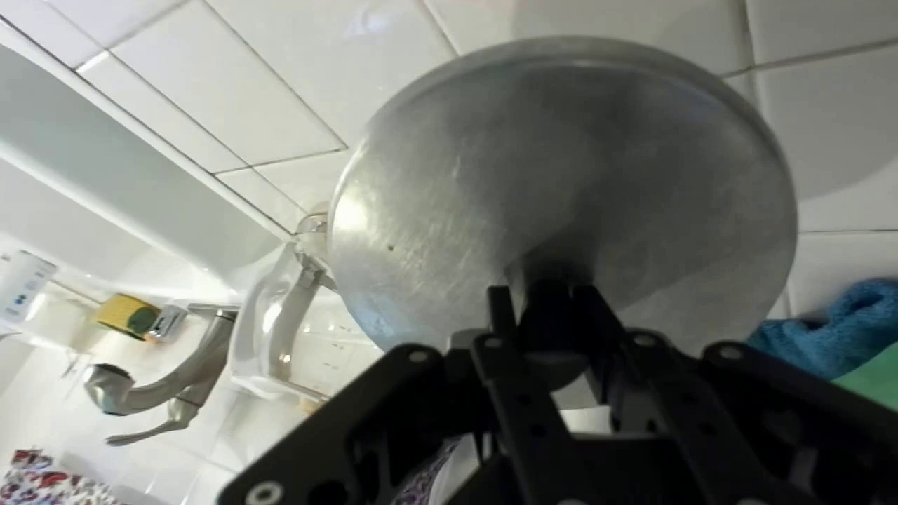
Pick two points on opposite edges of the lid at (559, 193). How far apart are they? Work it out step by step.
Physical size ≈ 13.5 cm
Edge pixels: (335, 191), (794, 196)
Size in the image = sqrt((794 - 335)^2 + (196 - 191)^2) = 459 px
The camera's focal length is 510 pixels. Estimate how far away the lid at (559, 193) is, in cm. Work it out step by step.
Depth = focal length * physical size / size in the image = 510 * 13.5 / 459 = 15.0 cm
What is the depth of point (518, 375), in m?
0.106
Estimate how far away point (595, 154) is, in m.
0.140
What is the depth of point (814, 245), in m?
0.272
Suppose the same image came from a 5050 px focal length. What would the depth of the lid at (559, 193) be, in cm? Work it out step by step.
Depth = focal length * physical size / size in the image = 5050 * 13.5 / 459 = 148.5 cm
